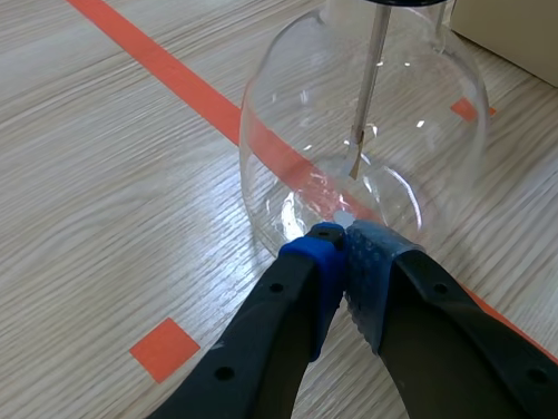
point (0, 361) camera depth - 17cm
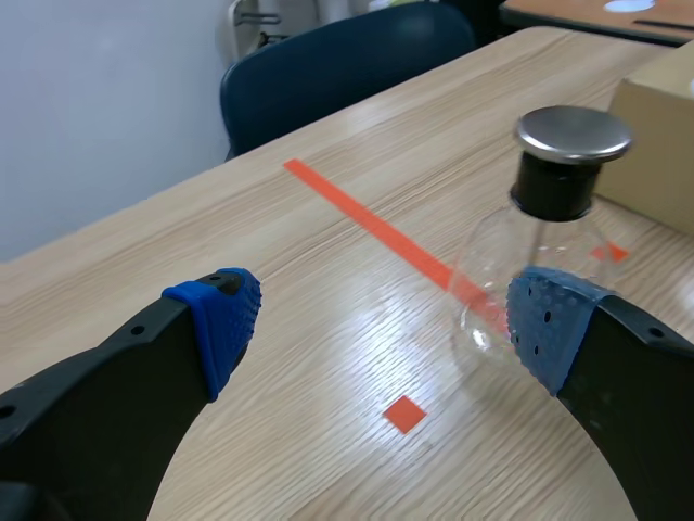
point (304, 325) camera depth - 33cm
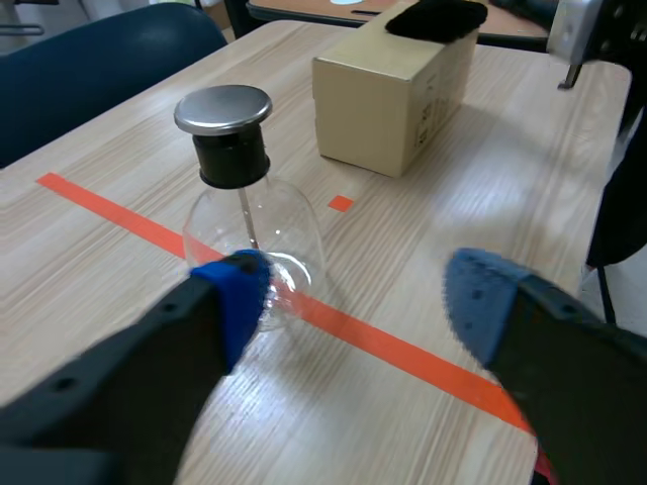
the flask seen at (247, 208) camera depth - 23cm
